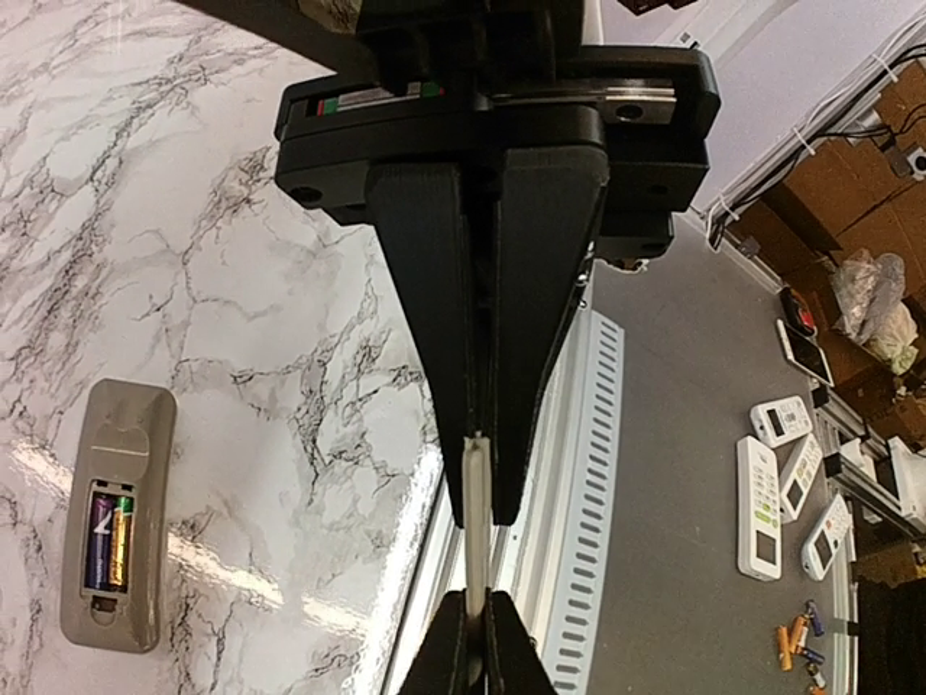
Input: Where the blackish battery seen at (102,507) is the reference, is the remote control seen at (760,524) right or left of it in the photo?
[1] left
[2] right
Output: [2]
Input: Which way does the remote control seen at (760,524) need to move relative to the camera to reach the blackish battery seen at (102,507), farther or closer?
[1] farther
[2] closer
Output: [2]
